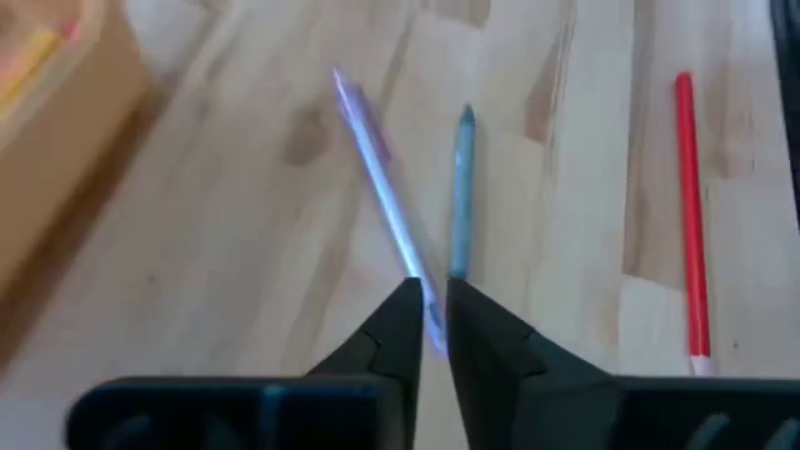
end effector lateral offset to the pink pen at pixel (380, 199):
left by 2 cm
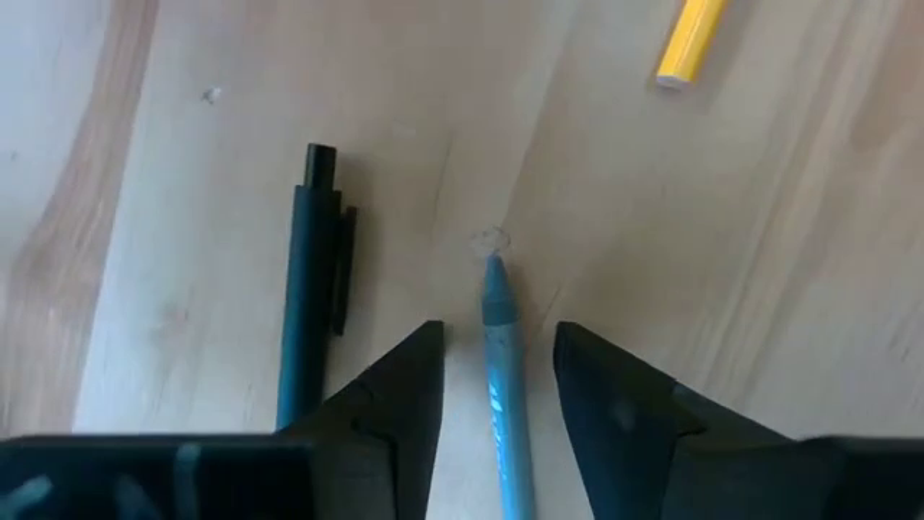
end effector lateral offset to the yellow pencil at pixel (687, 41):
right by 3 cm
